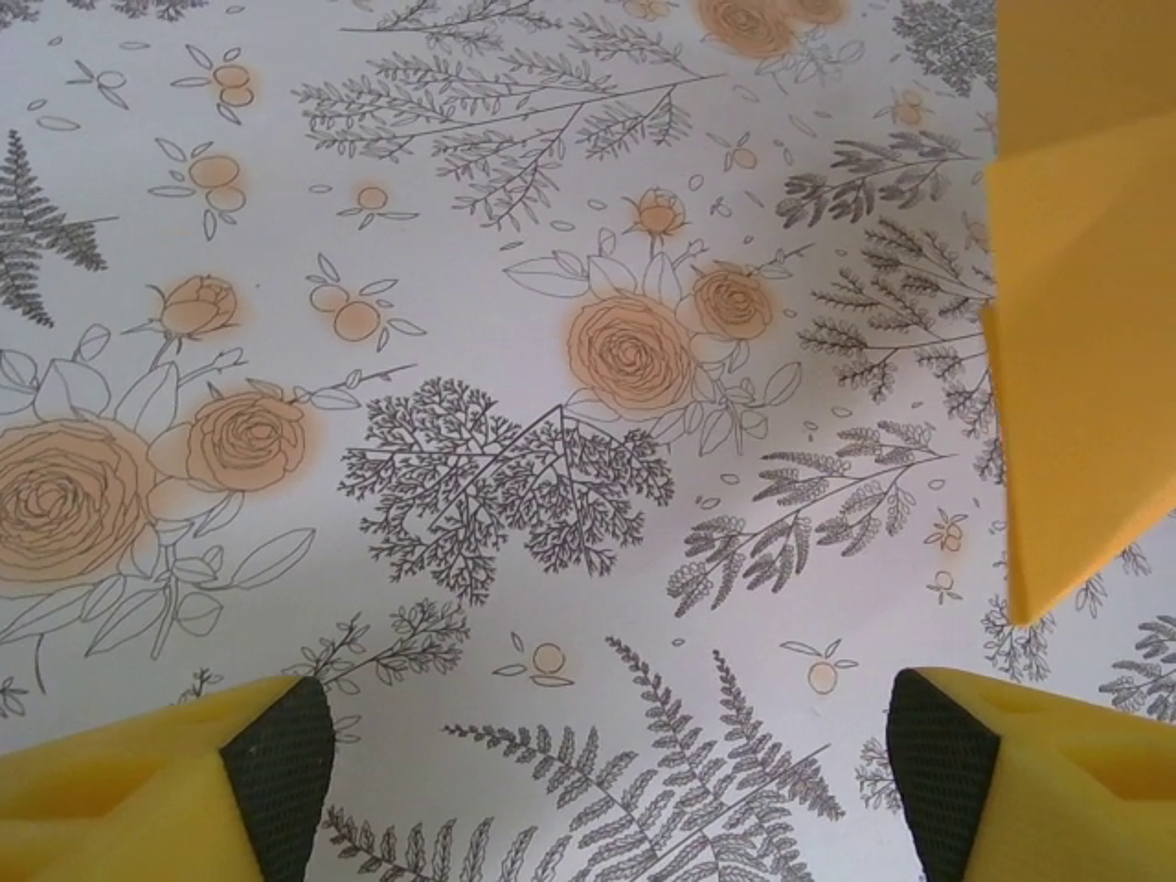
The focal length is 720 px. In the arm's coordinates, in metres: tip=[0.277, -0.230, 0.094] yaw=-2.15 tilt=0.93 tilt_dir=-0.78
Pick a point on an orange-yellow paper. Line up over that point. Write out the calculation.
Orange-yellow paper: pixel (1079, 329)
Where the gripper would land: (514, 741)
Offset right in the image ≈ 0.085 m
Offset up in the image ≈ 0.064 m
Image right, in the arm's axes = (cos(yaw), sin(yaw)) = (cos(-2.15), sin(-2.15)) = (-0.547, -0.837)
Image up, in the arm's axes = (-sin(yaw), cos(yaw)) = (0.837, -0.547)
Move = offset right × image right + offset up × image up = 0.085 × (-0.547, -0.837) + 0.064 × (0.837, -0.547) = (0.007, -0.106) m
Goal = tip + move = (0.277, -0.230) + (0.007, -0.106) = (0.284, -0.336) m
Distance to move = √(0.007² + (-0.106)²) = 0.106 m
Lined up before the move (within 0.02 m)? 0.106 ≥ 0.02, so no
